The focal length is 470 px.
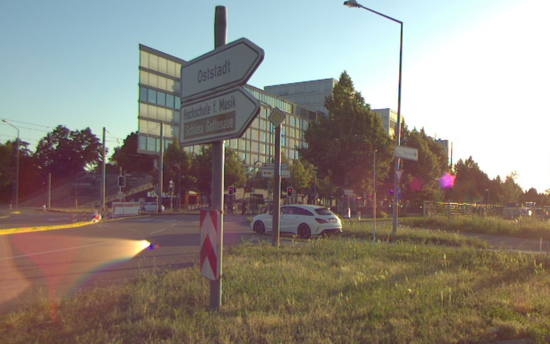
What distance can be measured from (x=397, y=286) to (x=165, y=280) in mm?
3334

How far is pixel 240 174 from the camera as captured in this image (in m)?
71.5

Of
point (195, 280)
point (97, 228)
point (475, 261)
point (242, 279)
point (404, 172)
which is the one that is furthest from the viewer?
point (404, 172)

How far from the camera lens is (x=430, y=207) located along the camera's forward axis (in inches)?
1654

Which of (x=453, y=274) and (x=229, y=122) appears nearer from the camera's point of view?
(x=229, y=122)

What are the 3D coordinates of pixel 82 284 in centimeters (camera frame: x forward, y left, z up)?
(794, 313, -178)

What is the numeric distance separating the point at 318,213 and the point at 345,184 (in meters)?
26.5

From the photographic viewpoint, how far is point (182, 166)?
77.5 meters

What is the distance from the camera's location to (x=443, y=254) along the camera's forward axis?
10.5 metres

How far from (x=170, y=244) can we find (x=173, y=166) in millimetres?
66631

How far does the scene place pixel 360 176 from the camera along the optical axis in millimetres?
45540

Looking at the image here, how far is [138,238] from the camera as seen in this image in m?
15.1

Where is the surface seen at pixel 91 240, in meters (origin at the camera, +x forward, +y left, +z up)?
(13.84, 5.17, -1.91)

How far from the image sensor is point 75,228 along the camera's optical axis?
59.9 feet

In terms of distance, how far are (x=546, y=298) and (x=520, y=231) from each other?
1876 centimetres

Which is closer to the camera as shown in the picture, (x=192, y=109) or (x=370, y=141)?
(x=192, y=109)

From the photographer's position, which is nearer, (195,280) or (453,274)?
(195,280)

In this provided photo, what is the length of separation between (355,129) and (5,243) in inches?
1477

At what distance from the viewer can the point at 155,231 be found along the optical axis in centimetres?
1781

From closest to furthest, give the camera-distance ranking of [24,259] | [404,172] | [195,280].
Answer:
1. [195,280]
2. [24,259]
3. [404,172]

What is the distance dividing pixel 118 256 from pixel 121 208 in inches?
990

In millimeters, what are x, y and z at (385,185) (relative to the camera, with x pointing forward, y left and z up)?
(60720, -14696, -1675)

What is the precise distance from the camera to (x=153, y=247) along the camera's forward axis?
13.1 metres
